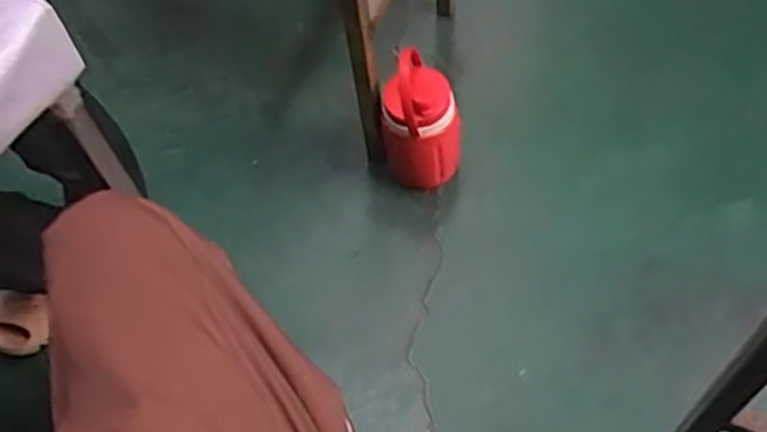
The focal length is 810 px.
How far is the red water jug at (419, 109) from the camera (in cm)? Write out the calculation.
Edges: (415, 47), (423, 190)
Actual span ≈ 23.0 cm
Apparent span = √((423 − 415)² + (190 − 47)²) = 143 px
Depth = focal length × actual span / apparent span = 810 × 23.0 / 143 = 130.3 cm
